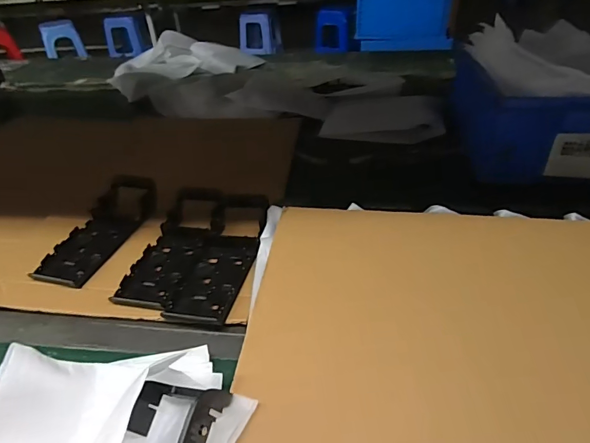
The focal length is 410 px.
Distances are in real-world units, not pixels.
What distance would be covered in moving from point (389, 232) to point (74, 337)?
0.402 m

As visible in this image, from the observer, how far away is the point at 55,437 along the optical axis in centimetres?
34.2

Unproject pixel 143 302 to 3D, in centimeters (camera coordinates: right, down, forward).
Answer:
(-18.7, 9.9, 50.0)

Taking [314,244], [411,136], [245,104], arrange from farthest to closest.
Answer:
[245,104] → [411,136] → [314,244]

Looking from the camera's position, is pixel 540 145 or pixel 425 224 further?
pixel 540 145

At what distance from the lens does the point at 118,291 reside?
514 mm

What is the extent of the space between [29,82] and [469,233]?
1376 mm

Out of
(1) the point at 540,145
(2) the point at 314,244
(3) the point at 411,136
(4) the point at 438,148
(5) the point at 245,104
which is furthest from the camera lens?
(5) the point at 245,104

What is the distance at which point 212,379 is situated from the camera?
404mm

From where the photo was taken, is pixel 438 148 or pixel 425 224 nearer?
pixel 425 224

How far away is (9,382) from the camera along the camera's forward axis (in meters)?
0.320

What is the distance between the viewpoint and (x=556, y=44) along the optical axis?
2.596ft

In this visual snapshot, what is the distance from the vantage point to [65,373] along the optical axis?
0.354 meters

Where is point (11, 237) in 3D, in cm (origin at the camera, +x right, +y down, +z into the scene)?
(-42.7, 2.3, 61.3)

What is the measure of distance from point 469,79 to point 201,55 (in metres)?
0.775

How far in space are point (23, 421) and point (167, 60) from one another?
40.95 inches

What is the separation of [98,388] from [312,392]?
19.8 centimetres

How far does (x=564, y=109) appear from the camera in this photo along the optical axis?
0.592 meters

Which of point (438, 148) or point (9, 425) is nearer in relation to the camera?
point (9, 425)

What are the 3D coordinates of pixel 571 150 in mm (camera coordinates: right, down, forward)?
(428, -109, 630)

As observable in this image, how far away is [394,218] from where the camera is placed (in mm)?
530

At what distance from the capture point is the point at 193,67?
1.153m
